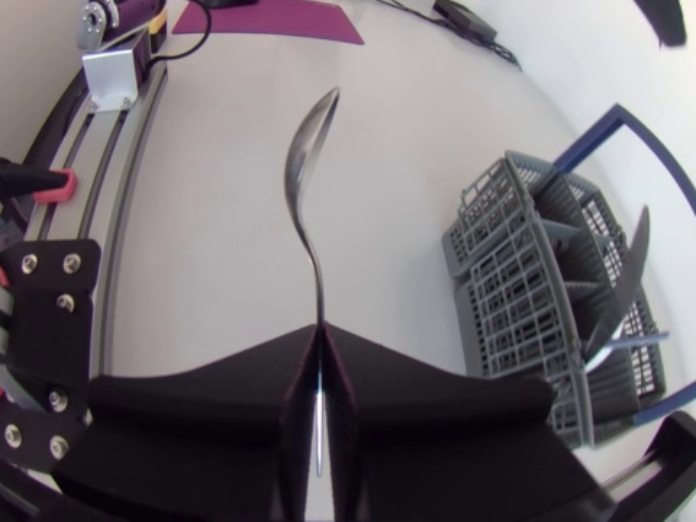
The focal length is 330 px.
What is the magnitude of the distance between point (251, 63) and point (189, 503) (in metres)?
0.495

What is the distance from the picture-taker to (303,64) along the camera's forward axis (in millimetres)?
425

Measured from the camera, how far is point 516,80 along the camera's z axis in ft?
2.295

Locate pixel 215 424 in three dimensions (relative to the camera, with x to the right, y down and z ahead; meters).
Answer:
(-0.017, 0.022, 0.038)

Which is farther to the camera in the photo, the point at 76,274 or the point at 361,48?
the point at 361,48

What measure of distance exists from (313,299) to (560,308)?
0.178 metres

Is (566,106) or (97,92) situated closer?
(97,92)

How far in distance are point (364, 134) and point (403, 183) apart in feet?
0.269

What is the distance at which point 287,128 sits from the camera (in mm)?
342

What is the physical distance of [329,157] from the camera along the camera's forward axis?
1.103 ft

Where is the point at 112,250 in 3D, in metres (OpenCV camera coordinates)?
(-0.176, -0.006, 0.202)

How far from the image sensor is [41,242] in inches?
6.19

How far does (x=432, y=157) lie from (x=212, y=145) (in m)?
0.260

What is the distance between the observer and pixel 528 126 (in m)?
0.550

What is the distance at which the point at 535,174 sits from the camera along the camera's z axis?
0.265 metres

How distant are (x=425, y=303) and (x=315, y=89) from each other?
30.9 centimetres

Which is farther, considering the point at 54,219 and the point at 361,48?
the point at 361,48

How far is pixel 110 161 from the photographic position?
0.214 m

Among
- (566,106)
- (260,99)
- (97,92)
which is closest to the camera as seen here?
(97,92)

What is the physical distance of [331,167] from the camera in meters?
0.329

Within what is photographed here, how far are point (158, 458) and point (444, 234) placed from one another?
311 mm

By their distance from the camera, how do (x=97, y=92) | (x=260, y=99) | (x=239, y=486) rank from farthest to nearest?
(x=260, y=99), (x=97, y=92), (x=239, y=486)

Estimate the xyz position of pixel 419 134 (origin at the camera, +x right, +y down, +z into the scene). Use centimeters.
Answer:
(9.7, -16.6, 40.7)
